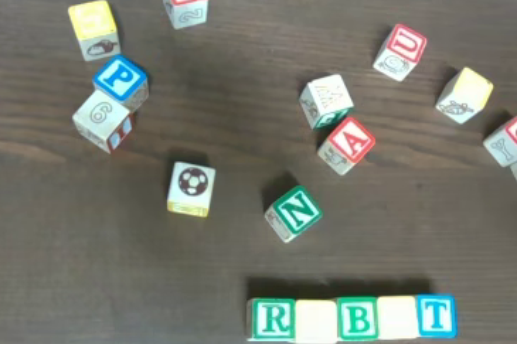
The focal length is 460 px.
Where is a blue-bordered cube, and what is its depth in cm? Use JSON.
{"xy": [119, 79], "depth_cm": 34.0}
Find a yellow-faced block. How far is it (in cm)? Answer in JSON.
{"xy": [315, 312], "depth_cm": 32.2}
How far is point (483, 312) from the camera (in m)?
0.375
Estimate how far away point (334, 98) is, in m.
0.365
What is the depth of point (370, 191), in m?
0.384
